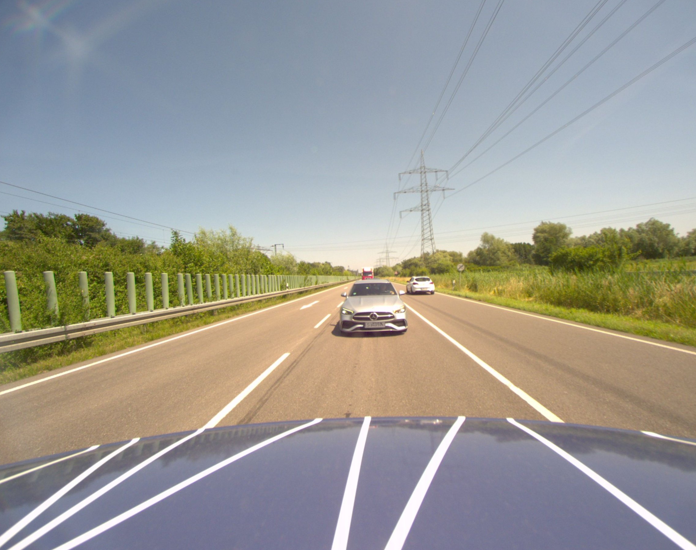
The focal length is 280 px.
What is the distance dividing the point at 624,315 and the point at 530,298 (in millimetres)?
6501

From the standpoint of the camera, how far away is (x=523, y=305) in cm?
1160

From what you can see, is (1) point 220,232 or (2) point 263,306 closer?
(2) point 263,306

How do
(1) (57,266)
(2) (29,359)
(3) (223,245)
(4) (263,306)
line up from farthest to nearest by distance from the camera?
1. (3) (223,245)
2. (4) (263,306)
3. (1) (57,266)
4. (2) (29,359)

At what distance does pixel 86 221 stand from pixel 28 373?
4967 centimetres

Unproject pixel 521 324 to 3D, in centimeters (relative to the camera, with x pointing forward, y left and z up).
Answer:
(839, -553, -157)

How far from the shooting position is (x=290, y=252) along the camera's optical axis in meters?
37.2

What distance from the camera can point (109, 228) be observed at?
4798cm

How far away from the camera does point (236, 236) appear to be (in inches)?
948

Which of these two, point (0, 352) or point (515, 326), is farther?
point (515, 326)

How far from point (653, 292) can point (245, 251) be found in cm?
2281

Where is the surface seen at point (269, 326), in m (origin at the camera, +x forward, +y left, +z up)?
(10.19, 2.76, -1.87)

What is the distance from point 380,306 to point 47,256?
34.1 ft

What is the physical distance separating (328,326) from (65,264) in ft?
27.0

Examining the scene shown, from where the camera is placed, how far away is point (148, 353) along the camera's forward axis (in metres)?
7.19

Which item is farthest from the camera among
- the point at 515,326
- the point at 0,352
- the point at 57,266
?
the point at 57,266

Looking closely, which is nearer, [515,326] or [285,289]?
[515,326]

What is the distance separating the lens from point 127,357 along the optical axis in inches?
271

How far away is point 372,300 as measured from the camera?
26.8 feet

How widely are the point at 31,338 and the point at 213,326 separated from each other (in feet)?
17.5

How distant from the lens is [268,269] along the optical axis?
25.2m

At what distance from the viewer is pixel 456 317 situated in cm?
1024

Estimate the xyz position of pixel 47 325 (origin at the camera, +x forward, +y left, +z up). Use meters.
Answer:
(6.58, 6.51, -1.12)
